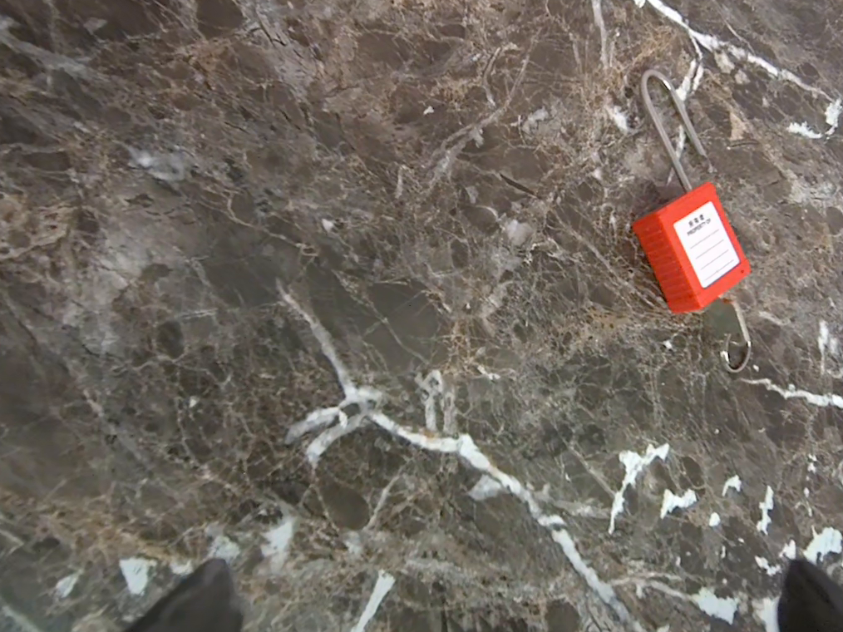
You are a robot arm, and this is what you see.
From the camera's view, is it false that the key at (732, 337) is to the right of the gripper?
no
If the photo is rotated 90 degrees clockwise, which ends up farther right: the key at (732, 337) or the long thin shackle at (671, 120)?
the long thin shackle
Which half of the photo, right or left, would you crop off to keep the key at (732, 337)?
left
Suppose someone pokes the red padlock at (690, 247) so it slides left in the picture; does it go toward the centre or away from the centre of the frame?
toward the centre
